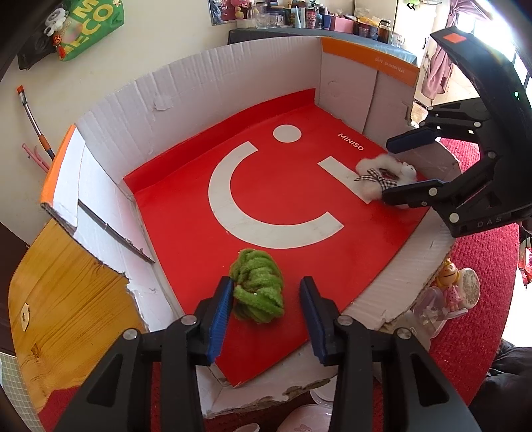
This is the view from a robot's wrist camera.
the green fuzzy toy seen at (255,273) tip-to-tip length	4.4 centimeters
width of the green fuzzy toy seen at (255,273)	2.8 centimeters
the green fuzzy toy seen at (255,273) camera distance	11.2 centimeters
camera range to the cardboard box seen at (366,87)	16.6 centimeters
